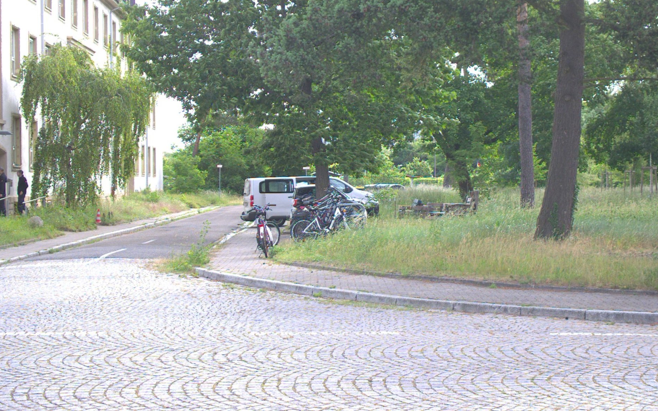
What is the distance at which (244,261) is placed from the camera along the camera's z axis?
77.4ft

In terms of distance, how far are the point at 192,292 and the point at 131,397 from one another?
893cm

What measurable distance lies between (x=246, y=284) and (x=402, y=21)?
4.82 m

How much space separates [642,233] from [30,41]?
1218 inches

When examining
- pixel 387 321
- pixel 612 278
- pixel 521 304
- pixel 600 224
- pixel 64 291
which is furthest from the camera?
pixel 600 224

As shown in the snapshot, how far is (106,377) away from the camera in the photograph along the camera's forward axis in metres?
9.24

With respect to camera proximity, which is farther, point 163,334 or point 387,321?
point 387,321

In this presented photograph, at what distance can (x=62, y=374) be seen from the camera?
9380mm

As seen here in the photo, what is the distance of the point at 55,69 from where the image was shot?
147ft

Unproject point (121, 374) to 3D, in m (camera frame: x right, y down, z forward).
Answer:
(-1.63, 1.33, 9.41)

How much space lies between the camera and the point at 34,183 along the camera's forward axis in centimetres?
4400

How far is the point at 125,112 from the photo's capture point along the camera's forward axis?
1776 inches

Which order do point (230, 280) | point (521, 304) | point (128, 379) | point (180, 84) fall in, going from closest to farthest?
point (128, 379), point (521, 304), point (230, 280), point (180, 84)

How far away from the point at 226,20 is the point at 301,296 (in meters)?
21.5

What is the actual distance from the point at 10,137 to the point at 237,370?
1445 inches

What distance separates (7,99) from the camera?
44.3 metres

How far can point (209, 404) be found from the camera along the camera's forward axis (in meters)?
8.15

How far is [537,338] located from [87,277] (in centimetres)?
1044

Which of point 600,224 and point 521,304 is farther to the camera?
point 600,224

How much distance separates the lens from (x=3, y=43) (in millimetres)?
43852

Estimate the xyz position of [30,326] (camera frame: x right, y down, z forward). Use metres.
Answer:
(-3.20, 1.29, 12.79)

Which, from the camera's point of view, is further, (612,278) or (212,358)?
(612,278)

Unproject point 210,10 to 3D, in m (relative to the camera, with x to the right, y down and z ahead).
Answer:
(-3.64, -5.96, 36.71)
